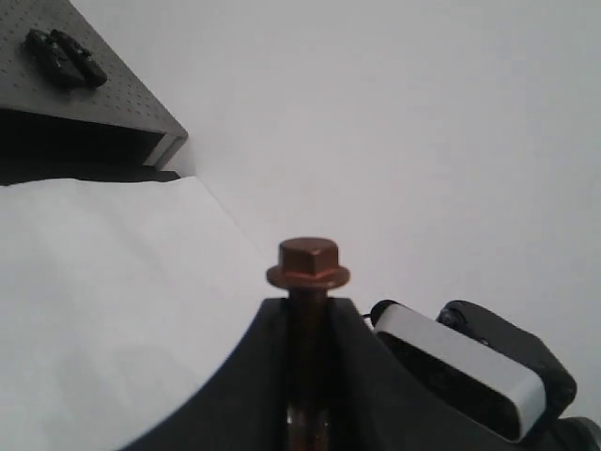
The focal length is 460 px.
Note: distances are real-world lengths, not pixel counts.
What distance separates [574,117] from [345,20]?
1.152ft

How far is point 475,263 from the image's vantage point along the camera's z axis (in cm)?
67.7

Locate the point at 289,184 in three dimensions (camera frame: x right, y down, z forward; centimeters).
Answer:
(-1.9, -3.5, 77.0)

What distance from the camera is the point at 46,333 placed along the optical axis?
1.261ft

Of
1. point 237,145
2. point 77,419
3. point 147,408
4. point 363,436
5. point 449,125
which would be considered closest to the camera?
point 363,436

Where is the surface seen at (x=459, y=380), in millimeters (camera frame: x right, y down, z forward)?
(60, 67, 179)

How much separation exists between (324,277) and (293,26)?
707 millimetres

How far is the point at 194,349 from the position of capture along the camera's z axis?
0.501 m

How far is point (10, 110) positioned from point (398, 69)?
0.502 meters

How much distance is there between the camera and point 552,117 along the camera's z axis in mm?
628

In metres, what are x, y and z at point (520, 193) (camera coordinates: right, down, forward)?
(0.305, -0.017, 0.649)

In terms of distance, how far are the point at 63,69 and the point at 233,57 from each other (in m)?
0.280

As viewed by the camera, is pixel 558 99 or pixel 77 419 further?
pixel 558 99

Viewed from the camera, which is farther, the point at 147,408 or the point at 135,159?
the point at 135,159

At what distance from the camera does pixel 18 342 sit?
1.181ft

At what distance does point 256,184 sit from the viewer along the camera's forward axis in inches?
31.18

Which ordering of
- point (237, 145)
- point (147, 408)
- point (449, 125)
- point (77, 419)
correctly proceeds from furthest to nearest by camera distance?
point (237, 145) > point (449, 125) > point (147, 408) > point (77, 419)

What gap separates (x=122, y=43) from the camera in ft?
2.824

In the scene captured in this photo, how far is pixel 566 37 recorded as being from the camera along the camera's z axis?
2.019ft

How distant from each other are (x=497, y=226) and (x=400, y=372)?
0.637 meters

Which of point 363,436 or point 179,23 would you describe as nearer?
point 363,436

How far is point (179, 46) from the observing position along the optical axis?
820mm

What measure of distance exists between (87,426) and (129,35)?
710mm
